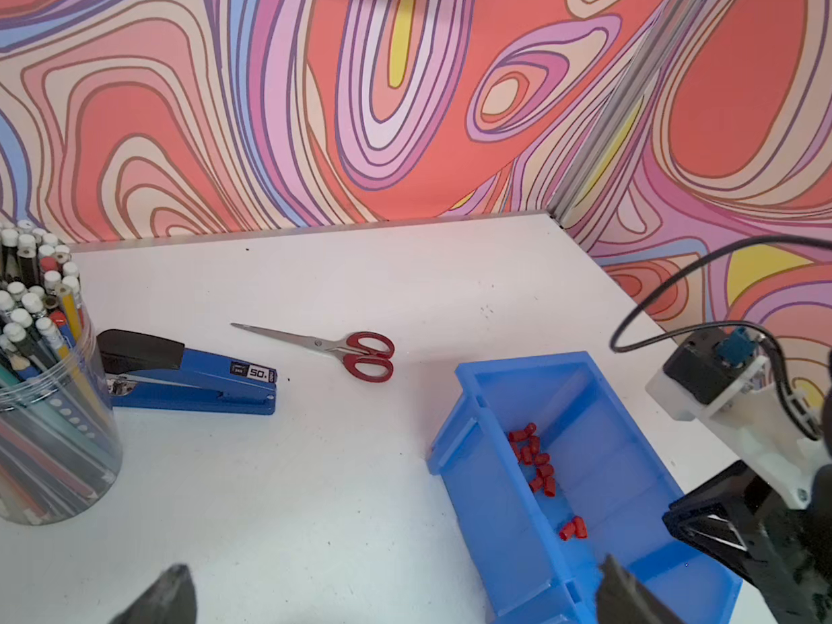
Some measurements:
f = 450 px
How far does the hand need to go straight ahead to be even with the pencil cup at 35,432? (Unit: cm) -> 14.5 cm
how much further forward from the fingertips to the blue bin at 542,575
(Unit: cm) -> 14.5 cm
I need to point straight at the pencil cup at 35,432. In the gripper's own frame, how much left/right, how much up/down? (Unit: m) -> 0.203 m left; 0.075 m down
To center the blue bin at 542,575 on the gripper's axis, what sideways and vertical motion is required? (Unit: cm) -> 10.4 cm right; 19.0 cm down
